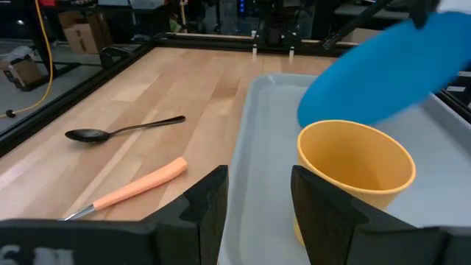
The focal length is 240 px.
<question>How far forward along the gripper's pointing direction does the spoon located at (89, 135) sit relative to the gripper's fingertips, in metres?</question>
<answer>~0.215 metres</answer>
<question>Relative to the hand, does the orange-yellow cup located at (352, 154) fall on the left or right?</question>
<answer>right</answer>
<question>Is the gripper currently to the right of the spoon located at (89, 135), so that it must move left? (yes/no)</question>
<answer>yes</answer>
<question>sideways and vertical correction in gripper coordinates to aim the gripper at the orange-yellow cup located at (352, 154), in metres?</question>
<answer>right: 0.091 metres, then down: 0.033 metres</answer>
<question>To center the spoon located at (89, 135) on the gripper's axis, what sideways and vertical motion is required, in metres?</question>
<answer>left: 0.219 metres, then down: 0.060 metres</answer>
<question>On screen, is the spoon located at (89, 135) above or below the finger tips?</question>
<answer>above</answer>
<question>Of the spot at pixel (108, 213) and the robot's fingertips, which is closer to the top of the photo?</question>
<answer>the robot's fingertips</answer>
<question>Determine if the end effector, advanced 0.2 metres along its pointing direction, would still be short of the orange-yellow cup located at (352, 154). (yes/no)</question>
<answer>no</answer>
